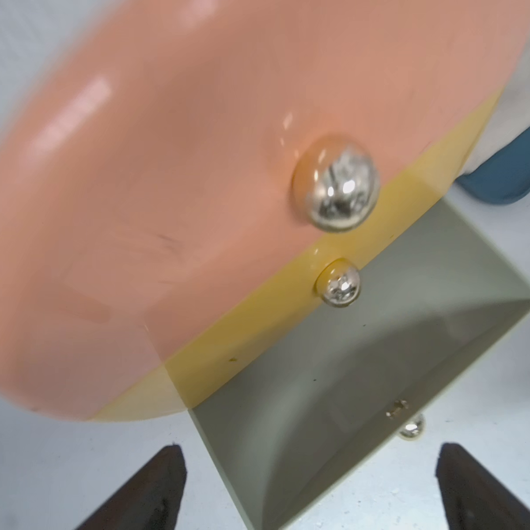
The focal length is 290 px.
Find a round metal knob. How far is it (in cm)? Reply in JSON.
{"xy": [337, 177], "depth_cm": 6.3}
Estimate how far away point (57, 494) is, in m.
0.259
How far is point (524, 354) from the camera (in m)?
0.262
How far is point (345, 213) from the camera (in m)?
0.066
